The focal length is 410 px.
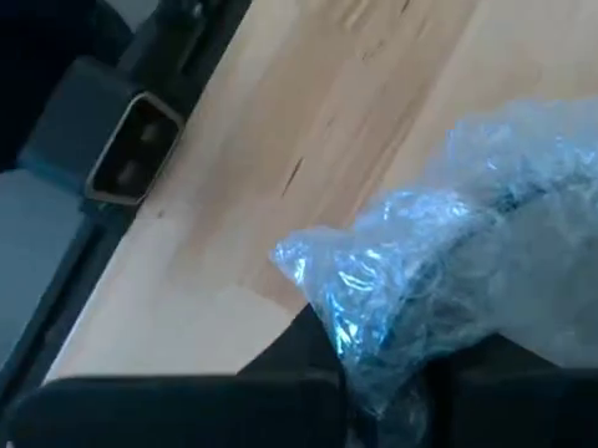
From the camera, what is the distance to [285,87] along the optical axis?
7.22 inches

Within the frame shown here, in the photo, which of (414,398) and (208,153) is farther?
(208,153)

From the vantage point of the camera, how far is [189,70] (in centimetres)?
18.1

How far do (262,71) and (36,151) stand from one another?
95 millimetres

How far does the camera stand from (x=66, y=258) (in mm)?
174

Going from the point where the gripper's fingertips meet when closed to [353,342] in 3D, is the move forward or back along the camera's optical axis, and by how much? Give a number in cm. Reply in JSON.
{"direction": "back", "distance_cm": 3.9}

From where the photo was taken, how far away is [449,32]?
0.610ft

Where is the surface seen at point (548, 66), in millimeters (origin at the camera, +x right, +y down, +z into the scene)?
(121, -77, 185)

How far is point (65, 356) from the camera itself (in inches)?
6.82

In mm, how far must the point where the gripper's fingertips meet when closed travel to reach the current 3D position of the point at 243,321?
83

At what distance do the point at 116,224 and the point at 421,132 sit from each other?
139mm

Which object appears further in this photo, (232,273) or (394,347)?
(232,273)

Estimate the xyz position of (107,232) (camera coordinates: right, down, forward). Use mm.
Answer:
(-79, 3, 174)

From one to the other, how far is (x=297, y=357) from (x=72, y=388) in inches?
1.32

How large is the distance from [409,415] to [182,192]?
0.137m

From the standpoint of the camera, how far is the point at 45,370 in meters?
0.174

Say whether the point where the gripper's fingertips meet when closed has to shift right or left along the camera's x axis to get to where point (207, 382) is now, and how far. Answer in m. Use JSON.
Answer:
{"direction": "left", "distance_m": 0.028}

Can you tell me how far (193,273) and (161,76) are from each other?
0.262 feet

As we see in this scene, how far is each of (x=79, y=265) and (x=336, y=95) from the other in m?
0.132

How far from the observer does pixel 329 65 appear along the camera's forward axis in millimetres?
185

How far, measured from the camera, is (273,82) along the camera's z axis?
183 mm

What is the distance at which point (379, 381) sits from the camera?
6.8 cm

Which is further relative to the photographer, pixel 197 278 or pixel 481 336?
pixel 197 278

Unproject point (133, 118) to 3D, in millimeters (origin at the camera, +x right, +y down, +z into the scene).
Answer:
(-54, -35, 139)

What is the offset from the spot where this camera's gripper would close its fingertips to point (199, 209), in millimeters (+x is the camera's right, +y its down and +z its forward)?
(-62, -25, 69)
